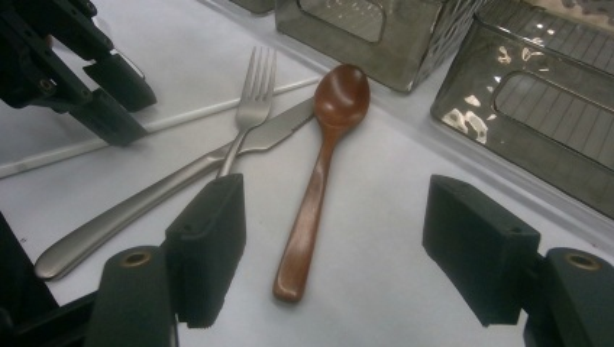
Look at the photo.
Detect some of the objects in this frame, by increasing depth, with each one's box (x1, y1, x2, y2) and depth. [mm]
1. silver table knife: [35, 98, 313, 280], 163 mm
2. transparent gray plastic basket: [432, 0, 614, 218], 178 mm
3. brown wooden spoon: [274, 65, 371, 302], 225 mm
4. transparent gray plastic basket: [275, 0, 487, 93], 228 mm
5. silver metal fork: [217, 48, 277, 176], 236 mm

